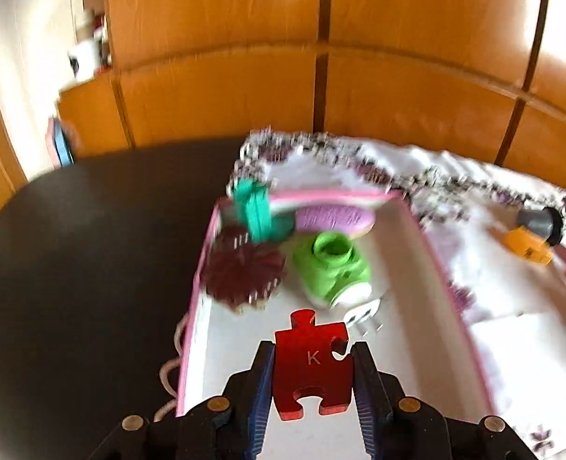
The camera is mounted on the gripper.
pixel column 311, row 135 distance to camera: 46.1 cm.
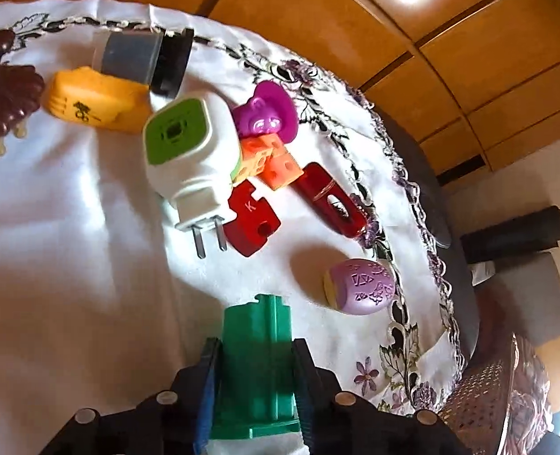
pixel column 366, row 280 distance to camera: 18.5 cm.
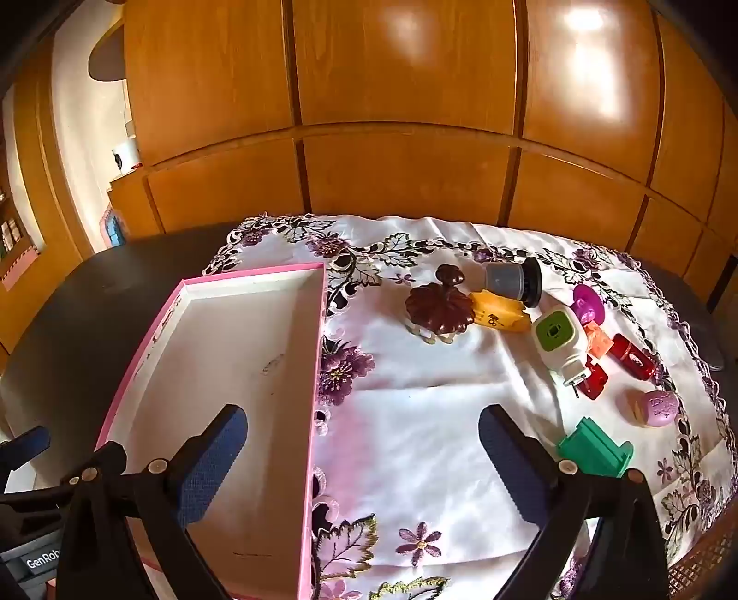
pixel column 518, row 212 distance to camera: 46.6 cm.
